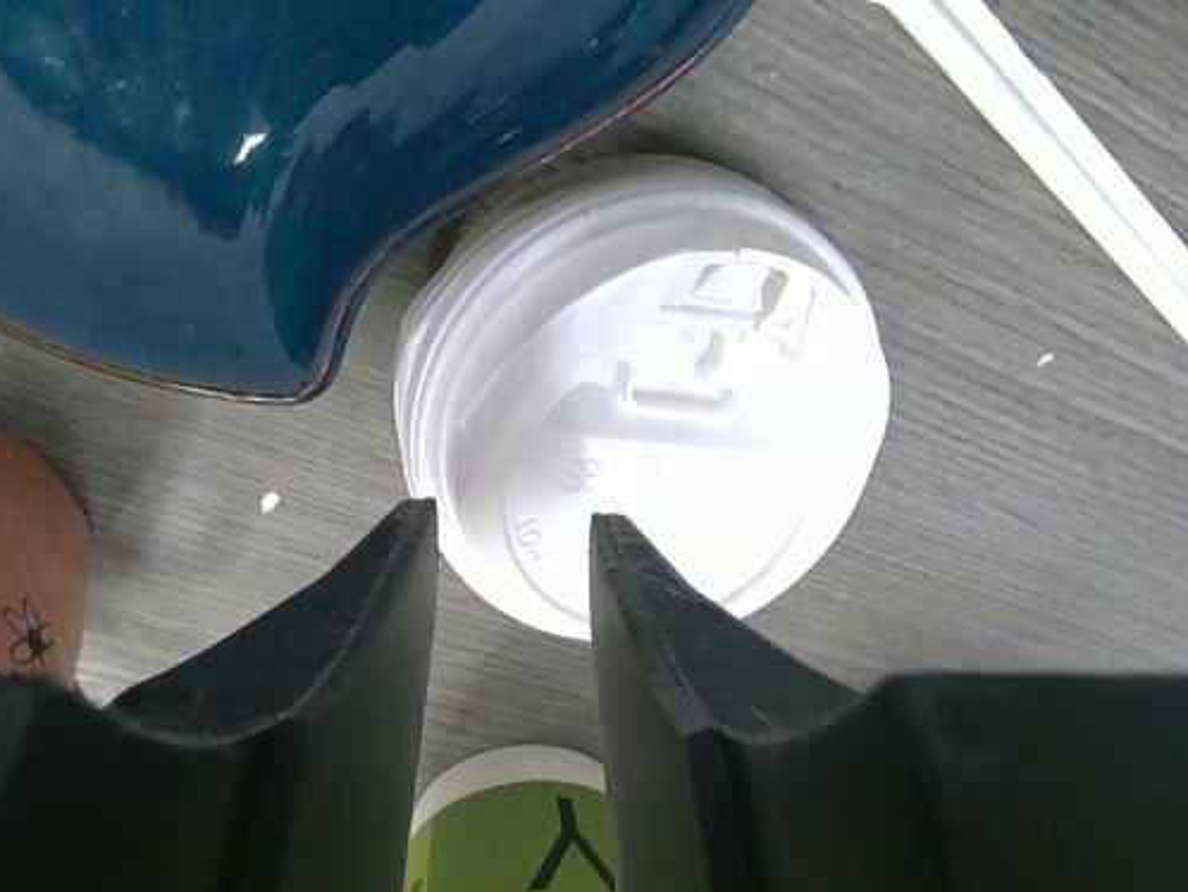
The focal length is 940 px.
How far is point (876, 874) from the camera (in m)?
0.039
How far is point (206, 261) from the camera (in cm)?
14.8
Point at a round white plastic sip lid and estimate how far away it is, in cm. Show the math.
Pixel: (647, 347)
Edge pixels: (397, 429), (883, 356)
Apparent size = √((883 - 397)² + (429 - 356)²) = 491 px
Real size ≈ 8.7 cm
Distance from the camera = focal length · real size / apparent size = 940 · 8.7 / 491 = 16.7 cm
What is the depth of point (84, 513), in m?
0.200
